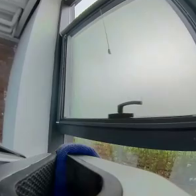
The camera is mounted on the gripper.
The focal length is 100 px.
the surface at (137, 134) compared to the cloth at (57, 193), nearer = The cloth at (57, 193)
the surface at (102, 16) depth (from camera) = 62.3 centimetres
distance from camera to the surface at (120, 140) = 41.3 centimetres
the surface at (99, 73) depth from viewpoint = 59.0 centimetres
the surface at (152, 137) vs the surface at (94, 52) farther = The surface at (94, 52)
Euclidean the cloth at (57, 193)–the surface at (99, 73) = 57.3 centimetres
